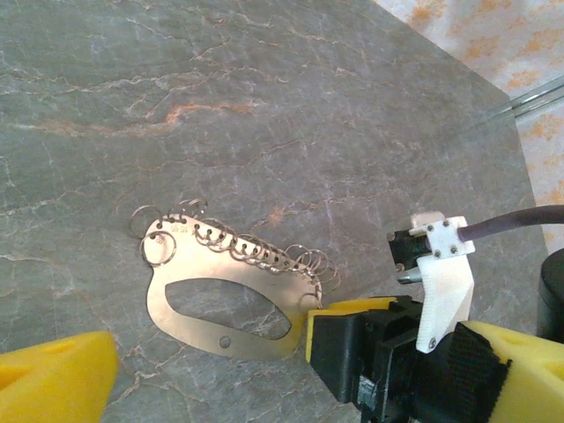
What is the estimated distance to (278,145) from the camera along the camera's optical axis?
31.6 centimetres

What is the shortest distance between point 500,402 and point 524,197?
2.132 ft

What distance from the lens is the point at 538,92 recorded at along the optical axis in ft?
2.174

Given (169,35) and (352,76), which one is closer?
(169,35)

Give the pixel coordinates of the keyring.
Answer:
(221, 330)

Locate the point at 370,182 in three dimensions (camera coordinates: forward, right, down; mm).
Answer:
(375, 100, -32)

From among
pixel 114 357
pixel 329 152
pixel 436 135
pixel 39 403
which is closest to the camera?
pixel 39 403

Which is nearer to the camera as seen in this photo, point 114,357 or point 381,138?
point 114,357

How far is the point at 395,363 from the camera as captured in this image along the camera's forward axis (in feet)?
0.593

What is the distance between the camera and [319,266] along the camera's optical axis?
0.305m

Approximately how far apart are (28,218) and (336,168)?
0.258 m

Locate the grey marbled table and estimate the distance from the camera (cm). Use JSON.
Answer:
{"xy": [265, 106], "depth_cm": 32.0}

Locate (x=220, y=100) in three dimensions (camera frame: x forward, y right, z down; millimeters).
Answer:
(293, -48, -95)

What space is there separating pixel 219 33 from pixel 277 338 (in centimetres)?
26.8

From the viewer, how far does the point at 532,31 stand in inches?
21.33

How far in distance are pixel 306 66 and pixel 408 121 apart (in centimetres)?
16.8

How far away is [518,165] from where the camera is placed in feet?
2.032

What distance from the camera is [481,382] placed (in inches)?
3.16

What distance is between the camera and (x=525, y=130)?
69.9 cm
